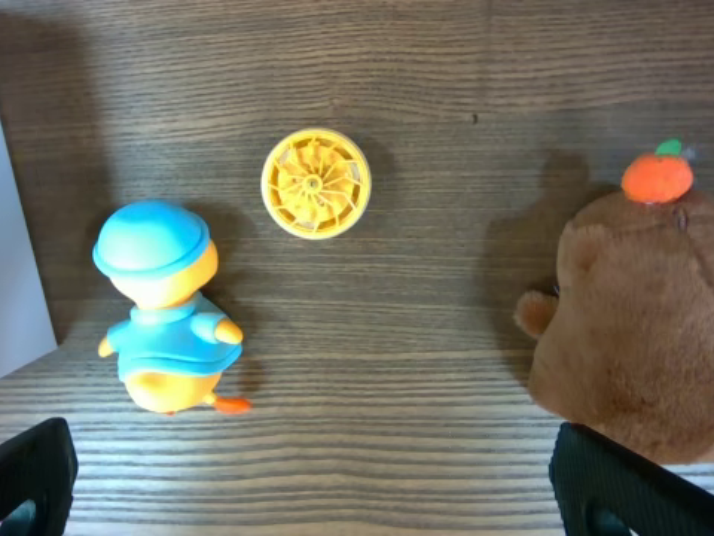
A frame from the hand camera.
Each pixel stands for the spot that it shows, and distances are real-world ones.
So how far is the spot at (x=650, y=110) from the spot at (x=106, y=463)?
35.0 centimeters.

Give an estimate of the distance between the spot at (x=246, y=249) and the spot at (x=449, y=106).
12.7 centimeters.

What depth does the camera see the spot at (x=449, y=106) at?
24.3 centimeters.

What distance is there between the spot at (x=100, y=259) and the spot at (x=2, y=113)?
11.3 centimeters.

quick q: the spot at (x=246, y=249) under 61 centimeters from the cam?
Yep.

